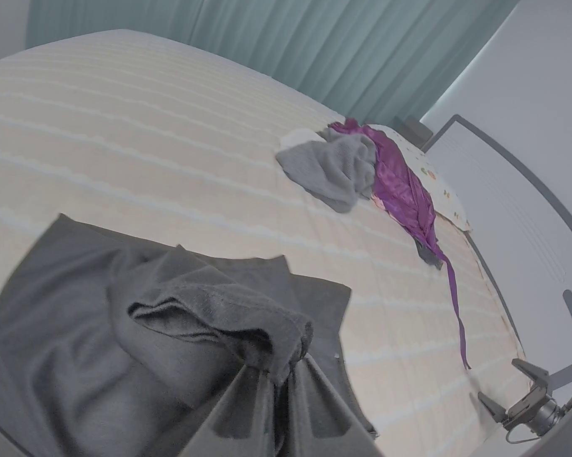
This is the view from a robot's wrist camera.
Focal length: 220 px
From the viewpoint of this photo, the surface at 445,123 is 118 cm away.
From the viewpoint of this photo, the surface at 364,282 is 30 cm away.
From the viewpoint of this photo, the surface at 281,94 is 81 cm away.
